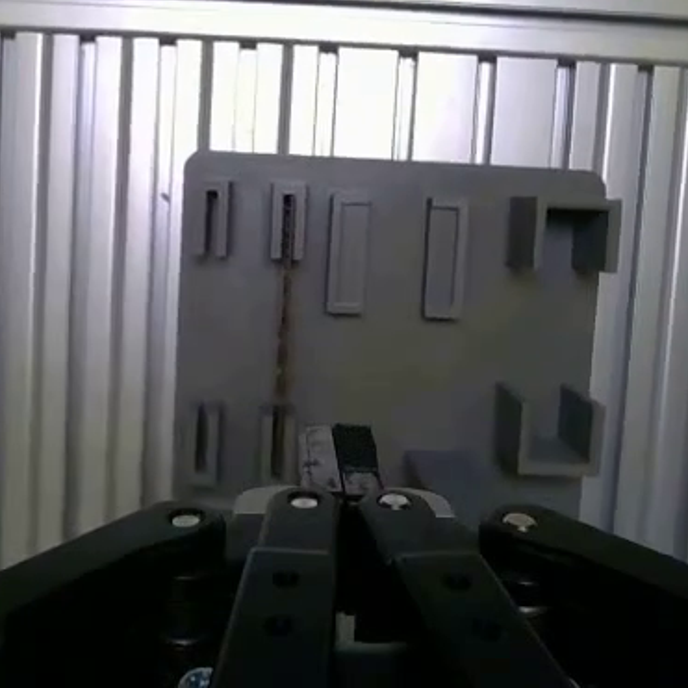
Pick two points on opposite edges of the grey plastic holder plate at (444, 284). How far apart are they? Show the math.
Physical size ≈ 20.4 cm
Edge pixels: (180, 323), (591, 343)
Size in the image = √((591 - 180)² + (343 - 323)²) = 411 px
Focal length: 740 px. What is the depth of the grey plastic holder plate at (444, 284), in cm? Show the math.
Depth = focal length × physical size / size in the image = 740 × 20.4 / 411 = 36.7 cm
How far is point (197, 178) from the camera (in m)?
0.35
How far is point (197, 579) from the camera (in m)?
0.11
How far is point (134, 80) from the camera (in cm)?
36.2
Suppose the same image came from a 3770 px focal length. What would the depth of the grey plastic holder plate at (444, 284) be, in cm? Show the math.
Depth = focal length × physical size / size in the image = 3770 × 20.4 / 411 = 187.1 cm
